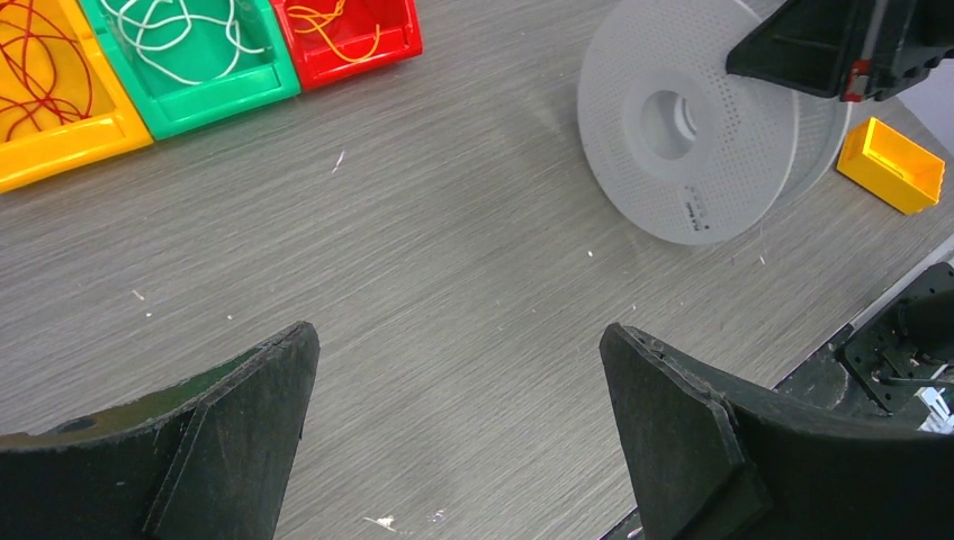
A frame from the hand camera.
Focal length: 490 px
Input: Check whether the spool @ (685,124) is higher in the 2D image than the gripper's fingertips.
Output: yes
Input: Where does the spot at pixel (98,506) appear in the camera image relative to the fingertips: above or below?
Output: below
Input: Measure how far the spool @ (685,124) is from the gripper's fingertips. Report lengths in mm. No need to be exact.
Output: 329 millimeters
